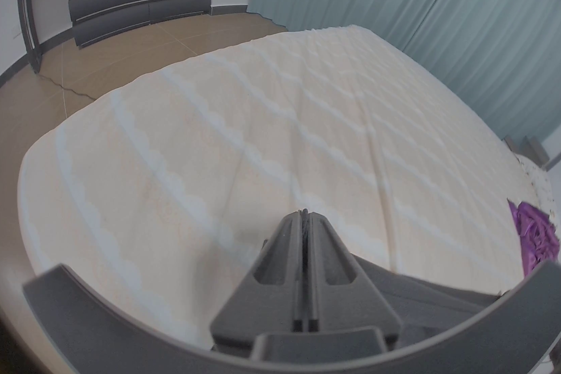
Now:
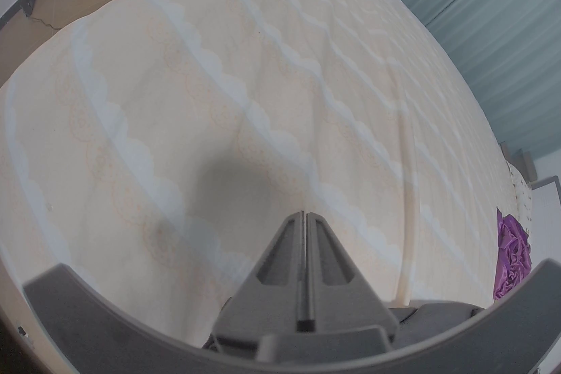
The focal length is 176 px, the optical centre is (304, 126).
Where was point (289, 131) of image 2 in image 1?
[275, 160]
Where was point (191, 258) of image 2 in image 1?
[212, 246]
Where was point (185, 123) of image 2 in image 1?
[205, 161]
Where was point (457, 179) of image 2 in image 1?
[443, 180]
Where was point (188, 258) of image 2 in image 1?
[210, 246]
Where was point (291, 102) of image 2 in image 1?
[275, 140]
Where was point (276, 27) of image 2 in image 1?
[260, 88]
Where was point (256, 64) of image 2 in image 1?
[248, 117]
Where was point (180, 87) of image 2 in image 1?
[199, 138]
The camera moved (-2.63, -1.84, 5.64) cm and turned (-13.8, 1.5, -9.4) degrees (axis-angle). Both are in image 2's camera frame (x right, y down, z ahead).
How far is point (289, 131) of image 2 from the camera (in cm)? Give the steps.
Same point in image 1: (275, 160)
Lens distortion: small
Without the rotation = (275, 160) rotated by (13.8, -1.5, 9.4) degrees = (269, 112)
Parallax in x = 269 - 289 = -20 px
Pixels from centre = 269 - 304 = -35 px
Depth = (focal length · move right - pixels from centre · move ahead) / parallax = (176 · (-2.63) - (-35) · 5.64) / (-20) = (-462.88 - (-197.4)) / (-20) = -265.48 / (-20) = 13.3 cm
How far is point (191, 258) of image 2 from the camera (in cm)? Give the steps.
Same point in image 1: (212, 246)
Lens distortion: too large to triangulate
Estimated depth ≈ 6.9 cm
